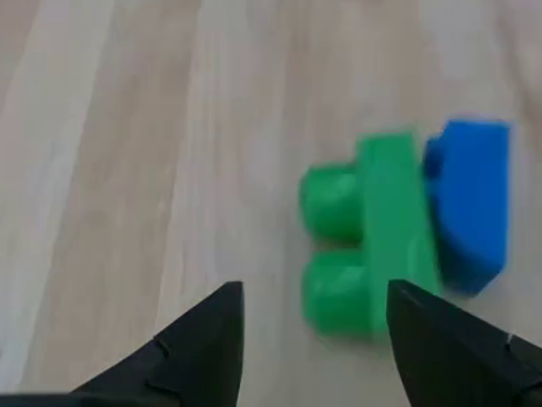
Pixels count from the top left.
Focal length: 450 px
Q1. Turning the picture a quarter turn clockwise, is the blue brick at (472, 200) then below or above the green brick at (368, 233)?
A1. below

Q2. If a tag for the gripper must sit beside it facing the blue brick at (472, 200), should it go on the gripper's right or left side?
A2. right

